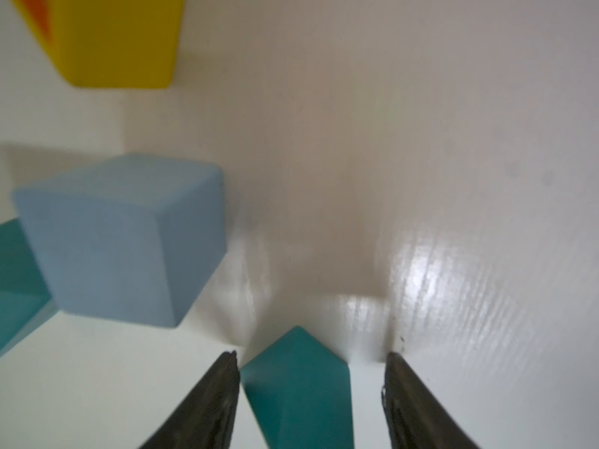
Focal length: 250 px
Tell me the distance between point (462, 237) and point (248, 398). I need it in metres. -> Estimated: 0.086 m.
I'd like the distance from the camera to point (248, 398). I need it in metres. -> About 0.089 m from the camera.
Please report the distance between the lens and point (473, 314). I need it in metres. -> That's 0.083 m.
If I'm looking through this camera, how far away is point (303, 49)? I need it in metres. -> I'd estimate 0.058 m.
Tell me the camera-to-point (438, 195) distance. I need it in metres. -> Somewhere near 0.068 m.
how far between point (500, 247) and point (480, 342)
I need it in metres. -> They're about 0.038 m apart.
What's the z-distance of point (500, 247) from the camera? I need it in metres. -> It's 0.072 m away.
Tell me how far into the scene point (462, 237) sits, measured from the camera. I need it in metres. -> The camera is 0.072 m from point (462, 237).
